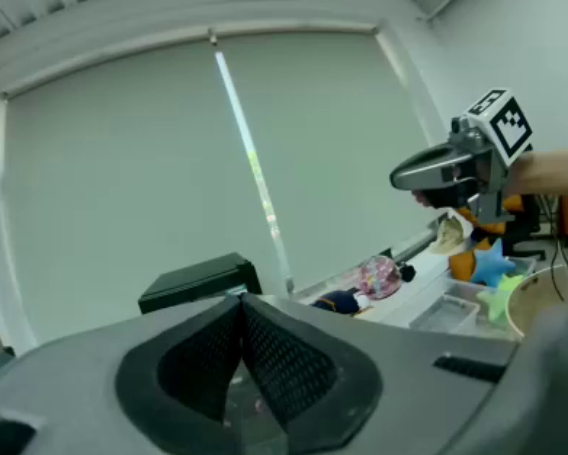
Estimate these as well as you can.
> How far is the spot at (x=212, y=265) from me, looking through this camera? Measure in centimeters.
Roughly 90 cm
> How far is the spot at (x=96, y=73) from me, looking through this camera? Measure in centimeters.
Roughly 92 cm
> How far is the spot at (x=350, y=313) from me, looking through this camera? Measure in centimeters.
Roughly 142 cm
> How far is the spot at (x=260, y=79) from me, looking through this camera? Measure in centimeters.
Roughly 135 cm
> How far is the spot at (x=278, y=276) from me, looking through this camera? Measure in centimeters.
Roughly 143 cm
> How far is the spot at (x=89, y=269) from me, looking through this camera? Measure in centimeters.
Roughly 100 cm
